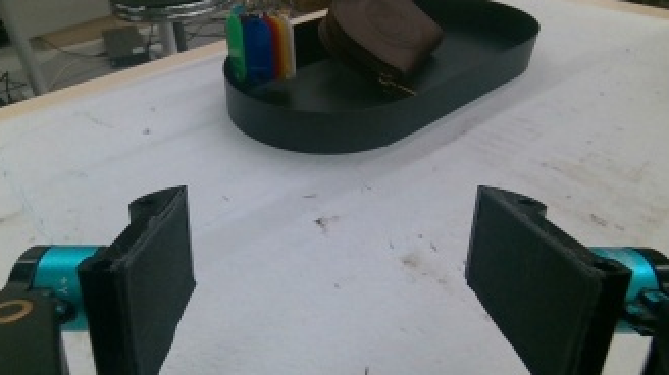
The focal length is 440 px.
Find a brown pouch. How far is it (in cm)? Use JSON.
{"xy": [380, 33], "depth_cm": 34.1}
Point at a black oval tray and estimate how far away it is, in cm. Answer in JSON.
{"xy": [325, 113], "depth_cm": 26.6}
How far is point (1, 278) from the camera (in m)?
0.21
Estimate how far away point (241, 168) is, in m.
0.28
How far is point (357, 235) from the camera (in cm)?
22.8
